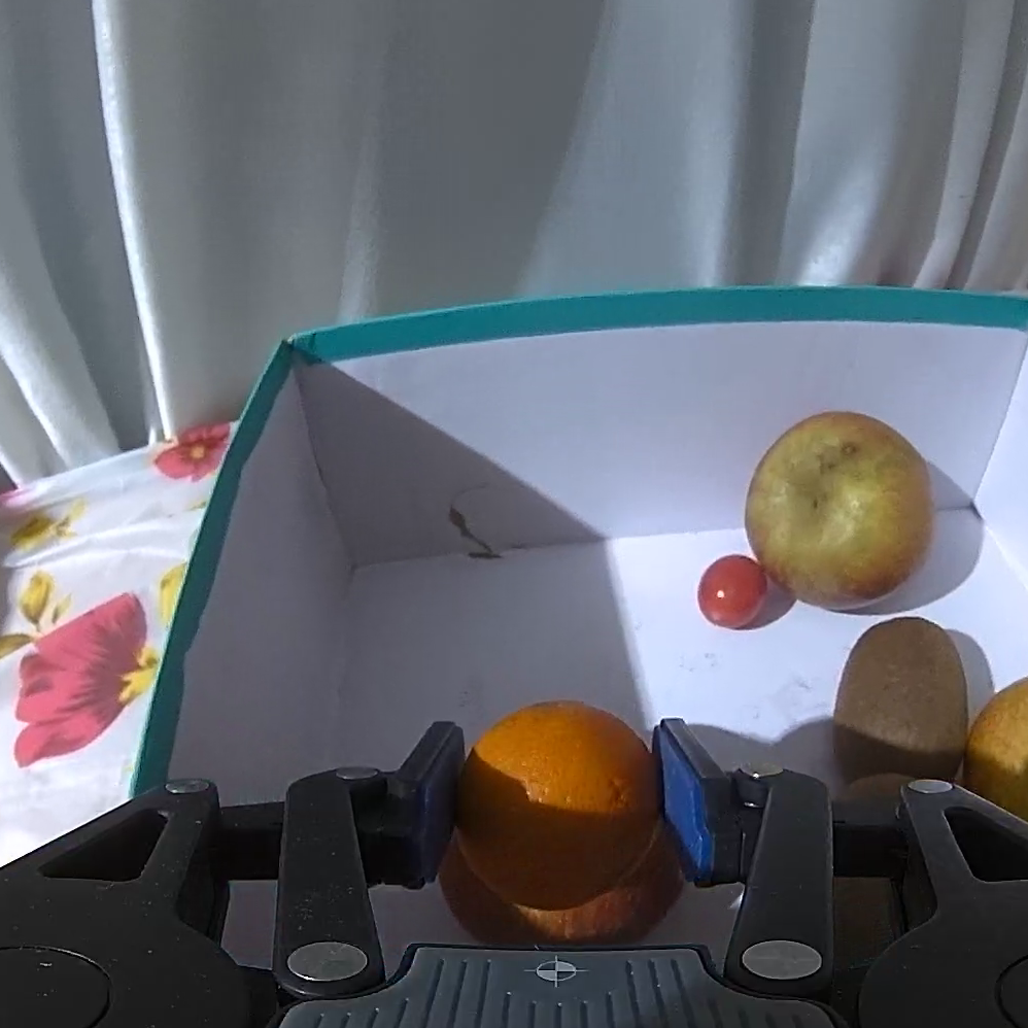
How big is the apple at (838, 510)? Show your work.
Physical size ≈ 6.9 cm
Edges: (838, 411), (838, 609)
Apparent size = 609 − 411 = 198 px
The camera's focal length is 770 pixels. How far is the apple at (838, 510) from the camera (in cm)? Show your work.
Distance from the camera = focal length × physical size ÷ apparent size = 770 × 6.9 ÷ 198 = 26.8 cm
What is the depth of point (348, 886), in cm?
7.4
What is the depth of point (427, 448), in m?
0.274
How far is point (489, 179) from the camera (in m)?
0.340
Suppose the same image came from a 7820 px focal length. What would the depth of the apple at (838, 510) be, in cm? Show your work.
Distance from the camera = focal length × physical size ÷ apparent size = 7820 × 6.9 ÷ 198 = 272.5 cm
